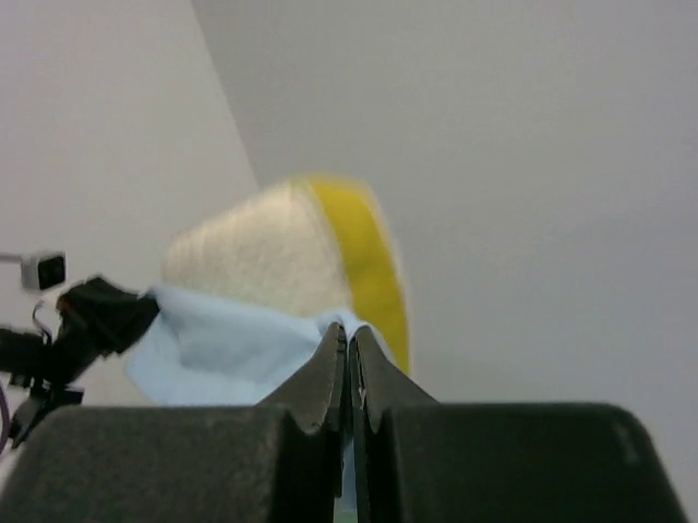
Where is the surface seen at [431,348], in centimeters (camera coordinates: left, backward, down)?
(-14.3, -79.4, 15.5)

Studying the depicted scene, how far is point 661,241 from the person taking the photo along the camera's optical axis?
1.500ft

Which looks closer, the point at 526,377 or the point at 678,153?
the point at 678,153

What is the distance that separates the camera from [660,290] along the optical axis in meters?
0.47

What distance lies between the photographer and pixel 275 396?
0.08 meters

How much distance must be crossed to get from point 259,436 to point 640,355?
0.61 metres

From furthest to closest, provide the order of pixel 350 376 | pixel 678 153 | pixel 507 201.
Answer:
pixel 507 201 > pixel 678 153 > pixel 350 376

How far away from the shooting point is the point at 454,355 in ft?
2.48

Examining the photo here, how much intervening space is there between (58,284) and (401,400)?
580 mm

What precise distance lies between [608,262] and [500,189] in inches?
6.36

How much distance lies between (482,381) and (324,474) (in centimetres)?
73.5

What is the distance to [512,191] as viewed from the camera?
1.865ft

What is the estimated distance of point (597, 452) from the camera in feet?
0.10

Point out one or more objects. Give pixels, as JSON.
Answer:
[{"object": "pillowcase", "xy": [219, 349]}, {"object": "pillow", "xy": [262, 256]}]

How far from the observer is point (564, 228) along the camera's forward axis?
534 mm

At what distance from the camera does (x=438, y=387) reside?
0.82m

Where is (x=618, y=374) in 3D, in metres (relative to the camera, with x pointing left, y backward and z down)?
(-0.339, -0.544, 0.141)

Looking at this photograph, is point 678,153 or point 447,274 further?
point 447,274
